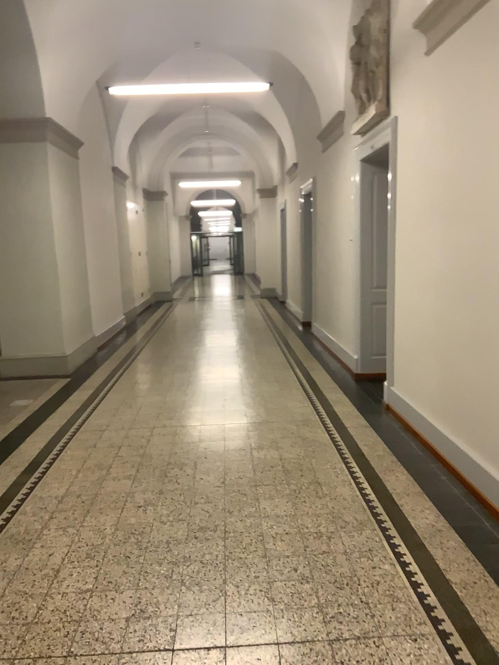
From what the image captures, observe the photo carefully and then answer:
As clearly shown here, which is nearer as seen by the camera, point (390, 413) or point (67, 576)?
point (67, 576)

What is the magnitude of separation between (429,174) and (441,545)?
245 centimetres

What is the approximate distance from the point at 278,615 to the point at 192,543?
0.70 m

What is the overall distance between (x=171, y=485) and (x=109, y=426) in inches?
52.4

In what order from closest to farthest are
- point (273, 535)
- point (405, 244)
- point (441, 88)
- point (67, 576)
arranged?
point (67, 576), point (273, 535), point (441, 88), point (405, 244)

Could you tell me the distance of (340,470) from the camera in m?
3.68

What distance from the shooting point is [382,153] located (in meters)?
4.75

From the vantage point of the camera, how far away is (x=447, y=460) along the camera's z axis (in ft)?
12.2

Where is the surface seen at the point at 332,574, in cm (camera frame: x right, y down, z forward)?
(39, 114, 254)

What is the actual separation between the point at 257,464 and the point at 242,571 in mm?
1246

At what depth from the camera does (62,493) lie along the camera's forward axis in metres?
3.44

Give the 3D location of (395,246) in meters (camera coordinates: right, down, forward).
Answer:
(1.17, -0.63, 4.44)

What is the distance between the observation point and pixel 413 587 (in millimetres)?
2432

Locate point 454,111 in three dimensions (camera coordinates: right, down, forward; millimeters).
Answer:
(1265, -1309, 3400)

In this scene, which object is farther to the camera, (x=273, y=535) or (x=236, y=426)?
(x=236, y=426)

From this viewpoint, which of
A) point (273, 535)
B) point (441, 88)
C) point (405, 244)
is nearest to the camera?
point (273, 535)

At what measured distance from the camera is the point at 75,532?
2.98 metres

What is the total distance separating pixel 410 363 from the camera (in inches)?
176

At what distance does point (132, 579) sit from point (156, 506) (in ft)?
2.31

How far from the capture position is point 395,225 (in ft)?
14.4

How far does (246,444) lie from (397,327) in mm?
1590

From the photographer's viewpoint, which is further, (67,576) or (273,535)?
(273,535)

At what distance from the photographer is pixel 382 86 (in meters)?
4.71
